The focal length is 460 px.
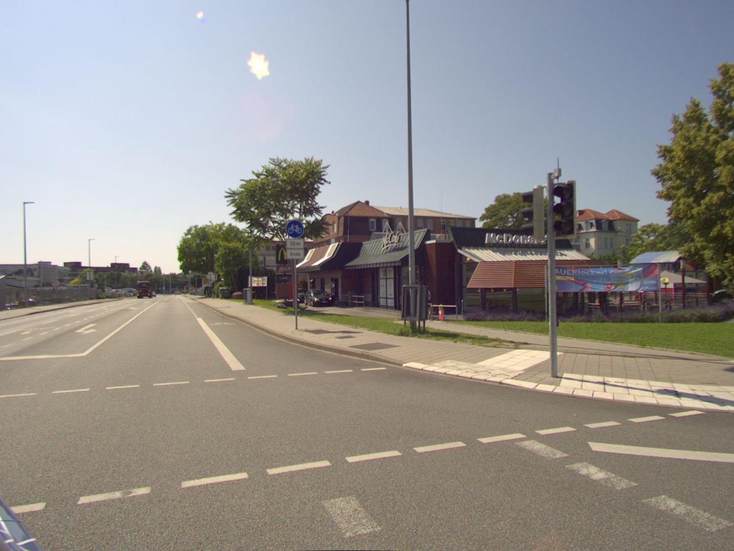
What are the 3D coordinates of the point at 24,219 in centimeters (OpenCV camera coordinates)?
(-3038, -480, 3956)

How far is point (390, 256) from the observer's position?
104 feet

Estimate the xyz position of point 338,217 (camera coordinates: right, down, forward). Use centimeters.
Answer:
(-486, -946, 7698)

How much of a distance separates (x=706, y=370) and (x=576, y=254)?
2504 cm

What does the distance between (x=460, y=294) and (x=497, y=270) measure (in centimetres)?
358

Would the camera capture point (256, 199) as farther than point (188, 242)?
No

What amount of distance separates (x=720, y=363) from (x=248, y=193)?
70.4 feet

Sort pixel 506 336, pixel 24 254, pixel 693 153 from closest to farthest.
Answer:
pixel 506 336 < pixel 693 153 < pixel 24 254

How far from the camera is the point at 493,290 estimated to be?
2918 cm

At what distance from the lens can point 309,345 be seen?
11458 mm

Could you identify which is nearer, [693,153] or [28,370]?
[28,370]

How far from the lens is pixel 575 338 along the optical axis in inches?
456

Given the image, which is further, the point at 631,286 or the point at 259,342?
the point at 631,286

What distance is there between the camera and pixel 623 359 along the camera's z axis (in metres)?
8.41

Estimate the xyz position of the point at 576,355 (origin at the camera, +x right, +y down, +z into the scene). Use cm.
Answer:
(398, 148, 885)

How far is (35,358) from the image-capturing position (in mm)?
9278

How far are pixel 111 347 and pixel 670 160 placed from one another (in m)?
22.8

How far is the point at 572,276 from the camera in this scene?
1781 cm

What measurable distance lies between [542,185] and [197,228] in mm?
71717

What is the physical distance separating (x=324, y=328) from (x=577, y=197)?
30.2 ft

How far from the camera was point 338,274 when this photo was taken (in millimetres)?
39854

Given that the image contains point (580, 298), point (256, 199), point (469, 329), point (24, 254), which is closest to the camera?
point (469, 329)

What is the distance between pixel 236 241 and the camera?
2776 inches
